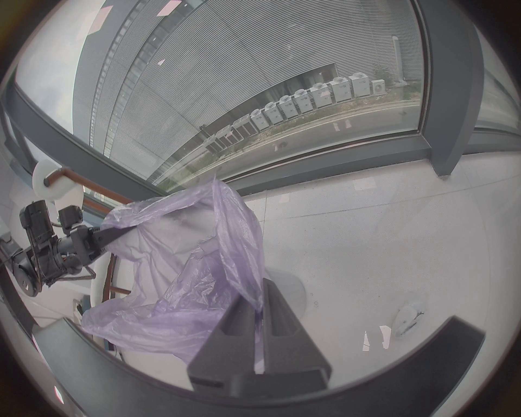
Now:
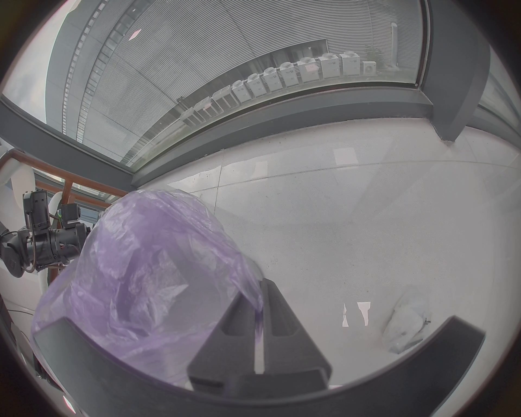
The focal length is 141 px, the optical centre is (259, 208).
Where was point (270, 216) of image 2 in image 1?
[308, 245]
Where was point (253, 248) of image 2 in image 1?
[295, 268]
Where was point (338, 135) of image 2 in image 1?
[356, 182]
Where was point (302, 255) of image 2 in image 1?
[332, 272]
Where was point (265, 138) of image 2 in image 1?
[300, 183]
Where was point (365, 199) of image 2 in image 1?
[376, 230]
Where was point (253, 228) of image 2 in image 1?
[295, 253]
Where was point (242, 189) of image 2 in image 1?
[284, 224]
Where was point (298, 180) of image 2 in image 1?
[327, 218]
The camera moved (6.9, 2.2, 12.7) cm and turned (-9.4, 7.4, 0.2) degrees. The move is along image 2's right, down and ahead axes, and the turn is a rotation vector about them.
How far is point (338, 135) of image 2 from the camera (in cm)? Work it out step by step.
Match in image 1: (356, 182)
Lens distortion: too large to triangulate
Depth ≈ 29.4 cm
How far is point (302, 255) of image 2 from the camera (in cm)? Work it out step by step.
Match in image 1: (332, 272)
Lens distortion: too large to triangulate
Depth ≈ 26.4 cm
